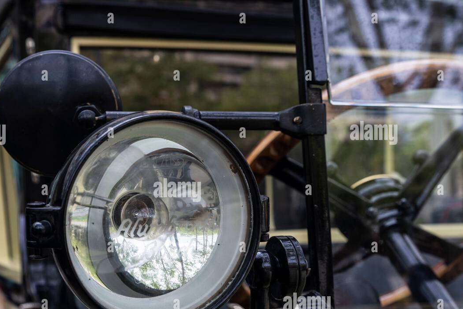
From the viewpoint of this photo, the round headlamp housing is 74.4 centimetres away.
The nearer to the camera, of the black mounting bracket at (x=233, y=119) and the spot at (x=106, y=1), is the black mounting bracket at (x=233, y=119).
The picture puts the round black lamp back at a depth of 81.1 centimetres.
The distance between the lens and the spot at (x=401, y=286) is 105.1 centimetres.
